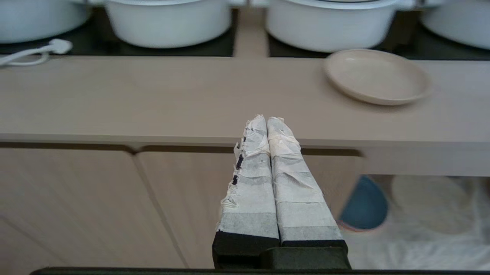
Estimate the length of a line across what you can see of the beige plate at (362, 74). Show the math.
Actual span ≈ 19.6 cm
Opposite edges: (324, 67), (429, 87)
Apparent span = sqrt((429 - 324)^2 + (87 - 67)^2) = 107 px
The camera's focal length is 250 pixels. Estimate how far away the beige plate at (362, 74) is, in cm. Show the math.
Distance from the camera = focal length * actual span / apparent span = 250 * 19.6 / 107 = 45.8 cm
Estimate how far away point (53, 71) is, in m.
0.524
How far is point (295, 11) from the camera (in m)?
0.538
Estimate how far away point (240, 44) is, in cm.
61.6
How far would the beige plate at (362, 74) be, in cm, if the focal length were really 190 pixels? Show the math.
Distance from the camera = focal length * actual span / apparent span = 190 * 19.6 / 107 = 34.8 cm
